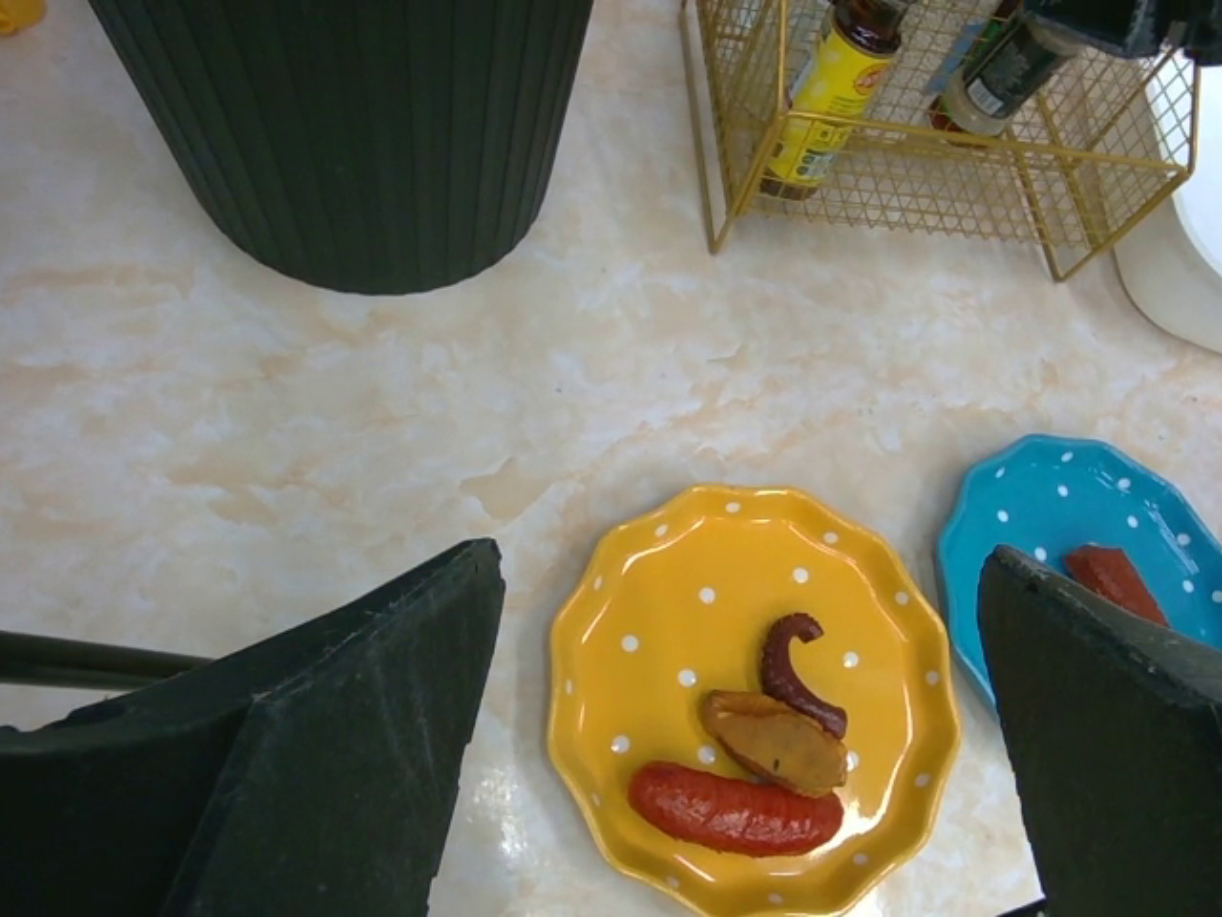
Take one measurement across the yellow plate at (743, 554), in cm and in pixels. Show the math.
Actual span ~ 19.0 cm
Edges: (550, 701), (953, 701)
Span in pixels = 953 - 550 = 403 px
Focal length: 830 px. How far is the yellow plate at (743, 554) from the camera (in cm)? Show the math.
Depth = focal length * actual span / span in pixels = 830 * 19.0 / 403 = 39.1 cm
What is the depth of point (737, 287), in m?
0.491
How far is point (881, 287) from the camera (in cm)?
52.4
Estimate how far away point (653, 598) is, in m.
0.389
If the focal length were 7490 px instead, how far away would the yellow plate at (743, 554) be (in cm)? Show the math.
Depth = focal length * actual span / span in pixels = 7490 * 19.0 / 403 = 353.1 cm
